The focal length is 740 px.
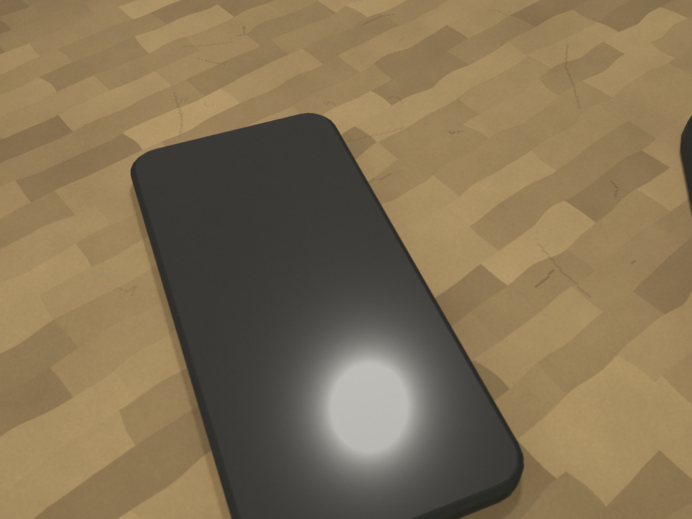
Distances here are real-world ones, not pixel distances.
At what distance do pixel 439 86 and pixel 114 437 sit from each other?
0.173 meters

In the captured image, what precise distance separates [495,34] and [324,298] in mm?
156

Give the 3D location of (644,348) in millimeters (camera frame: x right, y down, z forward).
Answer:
(84, 25, 209)

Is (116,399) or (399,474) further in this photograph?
(116,399)

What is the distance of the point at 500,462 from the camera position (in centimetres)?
17.8

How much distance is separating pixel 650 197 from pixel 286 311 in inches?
5.08

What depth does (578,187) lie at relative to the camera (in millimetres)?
249

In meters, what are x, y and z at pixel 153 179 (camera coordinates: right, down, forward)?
(-0.061, -0.026, 0.238)

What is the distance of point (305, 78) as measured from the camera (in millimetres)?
285

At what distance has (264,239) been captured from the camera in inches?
8.74

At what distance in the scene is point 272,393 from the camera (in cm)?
18.9

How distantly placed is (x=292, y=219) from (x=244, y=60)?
0.095 metres

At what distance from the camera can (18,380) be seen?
200mm

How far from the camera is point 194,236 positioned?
22.3cm

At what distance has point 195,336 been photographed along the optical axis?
0.656 feet

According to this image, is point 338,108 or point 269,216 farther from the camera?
point 338,108

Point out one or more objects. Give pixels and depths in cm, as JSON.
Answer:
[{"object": "phone", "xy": [315, 334], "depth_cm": 20.1}]
